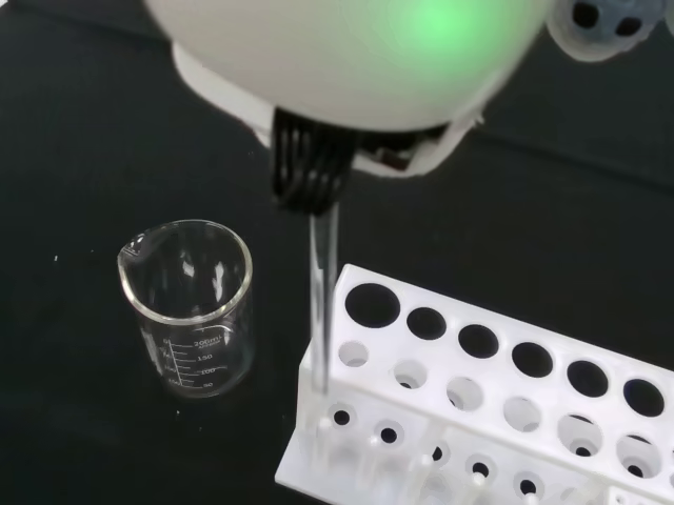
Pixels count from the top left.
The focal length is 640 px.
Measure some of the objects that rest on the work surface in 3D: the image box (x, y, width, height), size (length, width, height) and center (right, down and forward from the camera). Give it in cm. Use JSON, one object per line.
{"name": "clear glass beaker", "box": [117, 220, 138, 178], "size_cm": [6.7, 6.6, 9.6], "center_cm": [-8.3, 3.8, 38.2]}

